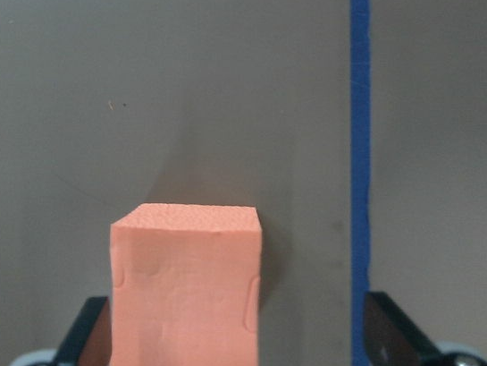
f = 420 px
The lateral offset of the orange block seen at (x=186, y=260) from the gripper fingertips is 2 cm left.
